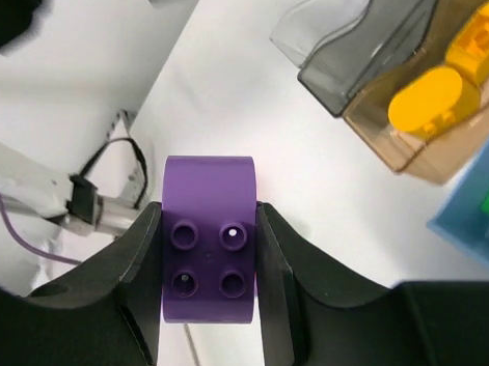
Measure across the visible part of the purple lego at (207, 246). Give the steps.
Actual size ≈ 5.5 cm
Opposite edges: (207, 321), (209, 157)
Apparent size = sqrt((209 - 207)^2 + (321 - 157)^2) = 164 px
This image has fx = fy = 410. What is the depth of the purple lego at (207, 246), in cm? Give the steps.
Depth = focal length * actual size / apparent size = 410 * 5.5 / 164 = 13.8 cm
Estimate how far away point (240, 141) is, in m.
0.574
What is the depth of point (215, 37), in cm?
71.3
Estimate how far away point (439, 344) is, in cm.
3.4
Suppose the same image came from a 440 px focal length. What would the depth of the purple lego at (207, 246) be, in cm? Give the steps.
Depth = focal length * actual size / apparent size = 440 * 5.5 / 164 = 14.8 cm
